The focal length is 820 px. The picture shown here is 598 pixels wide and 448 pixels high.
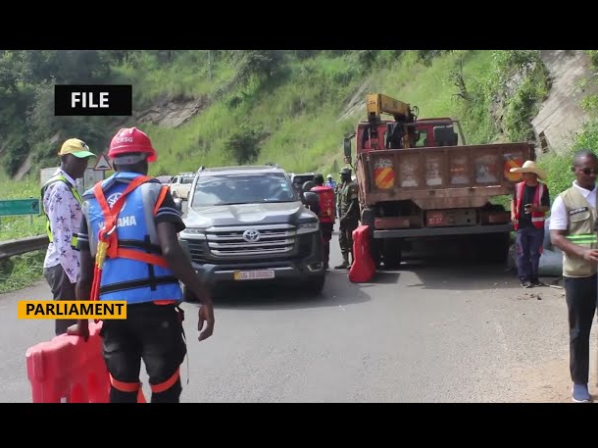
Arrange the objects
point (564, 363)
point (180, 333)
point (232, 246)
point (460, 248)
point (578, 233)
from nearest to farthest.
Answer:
point (180, 333) < point (578, 233) < point (564, 363) < point (232, 246) < point (460, 248)

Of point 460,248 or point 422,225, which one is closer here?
point 422,225

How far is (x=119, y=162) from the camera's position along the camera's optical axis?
4.64 metres

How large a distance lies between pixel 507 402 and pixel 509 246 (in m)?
8.88

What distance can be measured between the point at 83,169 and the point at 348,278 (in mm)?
7808

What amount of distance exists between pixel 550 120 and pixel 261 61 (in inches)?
1930

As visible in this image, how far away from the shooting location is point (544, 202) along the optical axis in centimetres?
1219

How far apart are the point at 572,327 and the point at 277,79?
6614 centimetres

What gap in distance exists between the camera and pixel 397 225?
13678mm

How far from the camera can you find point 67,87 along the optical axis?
1250 cm

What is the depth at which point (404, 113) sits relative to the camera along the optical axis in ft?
55.9

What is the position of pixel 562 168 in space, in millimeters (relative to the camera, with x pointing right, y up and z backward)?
(6110, 1297, -19106)

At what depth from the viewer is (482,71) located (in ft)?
114

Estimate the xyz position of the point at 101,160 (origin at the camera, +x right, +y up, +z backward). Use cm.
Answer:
(-515, 166, -2146)

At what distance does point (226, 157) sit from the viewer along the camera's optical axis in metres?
64.8

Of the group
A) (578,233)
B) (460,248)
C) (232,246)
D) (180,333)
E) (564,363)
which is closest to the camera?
(180,333)

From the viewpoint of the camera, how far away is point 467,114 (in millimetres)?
33662

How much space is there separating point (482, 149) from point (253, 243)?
4.28m

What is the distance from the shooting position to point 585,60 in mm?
23926

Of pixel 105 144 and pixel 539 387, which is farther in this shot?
pixel 105 144

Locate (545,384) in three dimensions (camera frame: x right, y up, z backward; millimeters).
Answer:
(2071, -1350, -6908)

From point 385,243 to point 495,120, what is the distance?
15.9 m

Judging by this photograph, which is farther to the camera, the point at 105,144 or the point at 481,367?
the point at 105,144
